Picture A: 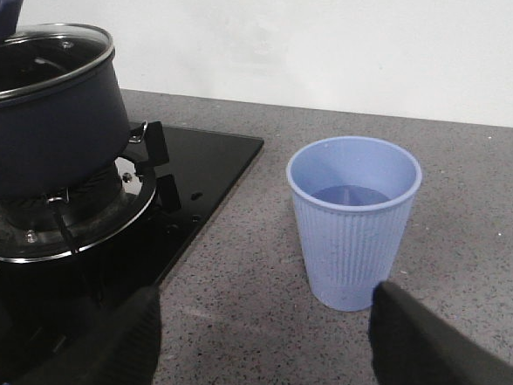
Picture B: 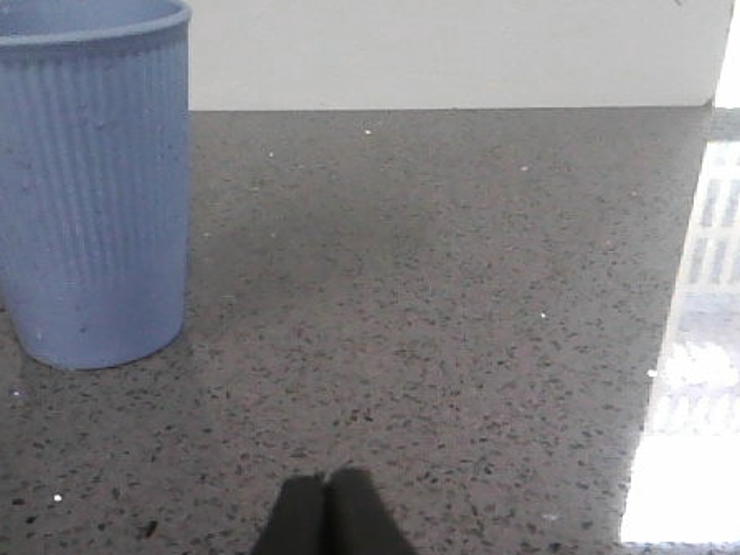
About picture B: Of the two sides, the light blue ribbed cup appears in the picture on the left.
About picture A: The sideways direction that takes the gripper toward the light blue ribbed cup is right.
